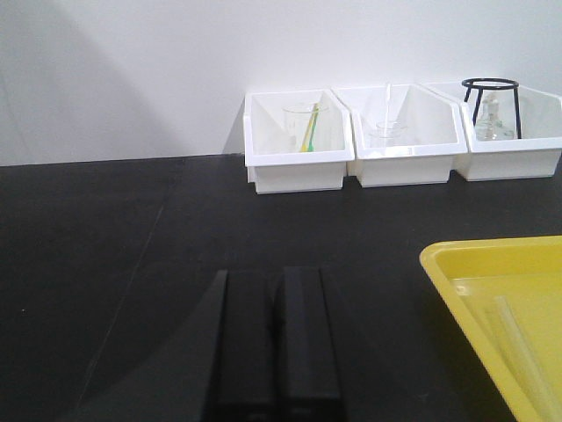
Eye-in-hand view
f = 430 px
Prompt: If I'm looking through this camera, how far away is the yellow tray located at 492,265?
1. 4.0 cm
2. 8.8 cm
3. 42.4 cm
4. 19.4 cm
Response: 3. 42.4 cm

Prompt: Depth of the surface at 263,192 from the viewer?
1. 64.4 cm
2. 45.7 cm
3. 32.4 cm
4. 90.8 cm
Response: 1. 64.4 cm

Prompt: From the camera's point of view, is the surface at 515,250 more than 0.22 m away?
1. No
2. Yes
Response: 2. Yes

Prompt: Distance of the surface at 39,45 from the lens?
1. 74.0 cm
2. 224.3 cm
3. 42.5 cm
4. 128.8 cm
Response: 1. 74.0 cm

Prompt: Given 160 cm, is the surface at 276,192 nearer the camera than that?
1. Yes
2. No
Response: 1. Yes

